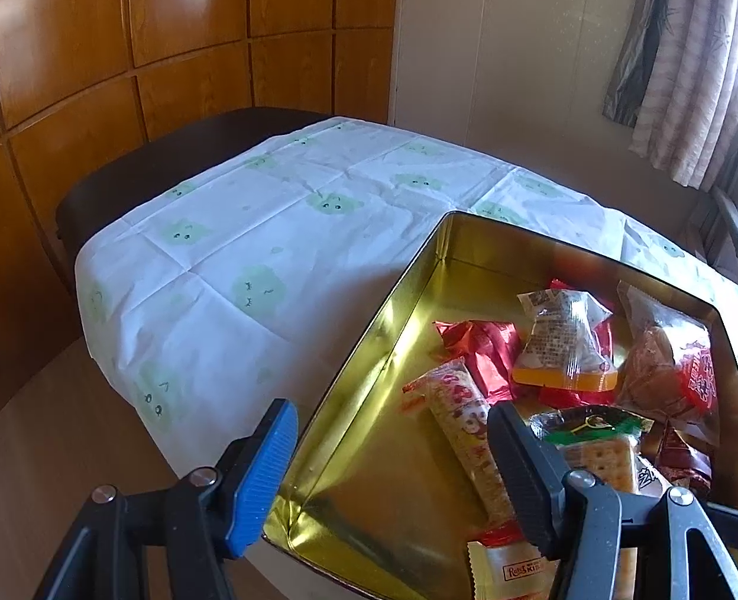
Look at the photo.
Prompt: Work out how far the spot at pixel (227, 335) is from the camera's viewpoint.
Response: Roughly 10.3in

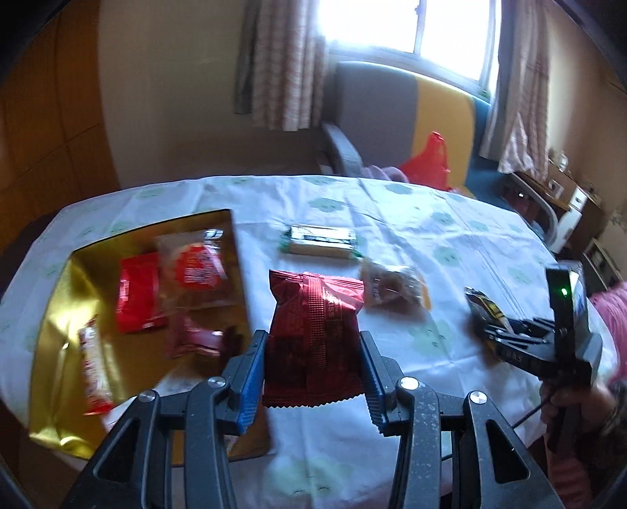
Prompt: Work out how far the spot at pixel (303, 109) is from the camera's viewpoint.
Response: Roughly 35.5in

